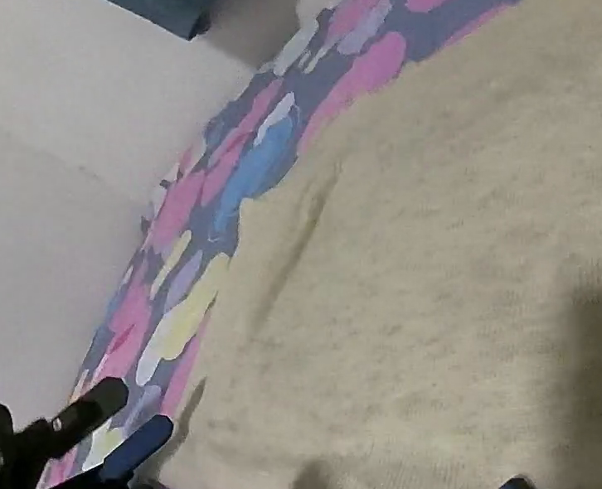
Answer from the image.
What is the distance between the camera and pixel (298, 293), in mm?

It's roughly 252 mm from the lens.

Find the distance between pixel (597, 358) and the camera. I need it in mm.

102 mm from the camera.

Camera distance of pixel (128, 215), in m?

About 1.299 m.

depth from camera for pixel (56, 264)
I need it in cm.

Close to 116.5 cm.

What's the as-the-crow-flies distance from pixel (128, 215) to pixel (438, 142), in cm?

Roughly 118.5 cm.

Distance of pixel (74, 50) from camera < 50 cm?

no

